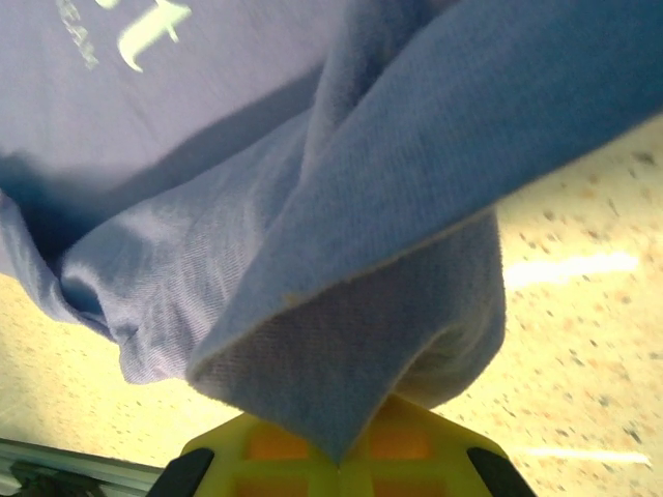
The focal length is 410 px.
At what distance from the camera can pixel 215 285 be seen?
5.64 inches

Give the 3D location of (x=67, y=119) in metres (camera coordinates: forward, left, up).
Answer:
(0.201, 0.133, 0.067)

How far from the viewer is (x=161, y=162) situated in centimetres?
18.3

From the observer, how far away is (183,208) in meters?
0.165

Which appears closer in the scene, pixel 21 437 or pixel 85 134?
pixel 85 134

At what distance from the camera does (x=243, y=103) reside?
0.151 metres

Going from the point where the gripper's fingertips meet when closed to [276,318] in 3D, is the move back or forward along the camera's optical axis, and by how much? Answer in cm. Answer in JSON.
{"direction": "back", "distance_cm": 2.2}

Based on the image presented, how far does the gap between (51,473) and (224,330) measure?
532 mm

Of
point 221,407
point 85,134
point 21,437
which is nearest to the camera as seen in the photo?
point 85,134

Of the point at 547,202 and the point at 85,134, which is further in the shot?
the point at 85,134

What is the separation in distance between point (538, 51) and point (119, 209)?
203 mm

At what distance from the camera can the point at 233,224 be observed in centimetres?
13.6

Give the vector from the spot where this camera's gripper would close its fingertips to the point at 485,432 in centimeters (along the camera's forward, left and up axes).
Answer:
(6.8, -6.0, -3.7)

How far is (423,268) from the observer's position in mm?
78

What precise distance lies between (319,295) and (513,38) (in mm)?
64

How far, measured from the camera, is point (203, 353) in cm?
6.9

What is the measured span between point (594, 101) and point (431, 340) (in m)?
0.057

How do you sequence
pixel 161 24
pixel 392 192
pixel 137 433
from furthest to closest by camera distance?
1. pixel 137 433
2. pixel 161 24
3. pixel 392 192

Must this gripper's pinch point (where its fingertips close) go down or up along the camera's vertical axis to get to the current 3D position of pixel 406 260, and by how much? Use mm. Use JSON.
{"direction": "up", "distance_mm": 33}

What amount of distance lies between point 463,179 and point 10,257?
0.280 meters

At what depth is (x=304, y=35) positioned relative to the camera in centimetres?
13.1

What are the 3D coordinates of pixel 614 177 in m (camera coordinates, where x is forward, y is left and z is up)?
(0.108, -0.076, 0.020)

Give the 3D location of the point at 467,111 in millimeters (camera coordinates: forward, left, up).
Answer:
(79, -26, 28)

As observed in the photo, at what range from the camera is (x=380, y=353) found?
0.244ft

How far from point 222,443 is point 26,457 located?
58.1 cm

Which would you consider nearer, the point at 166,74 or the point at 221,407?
the point at 166,74

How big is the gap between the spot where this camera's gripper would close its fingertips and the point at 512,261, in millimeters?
74
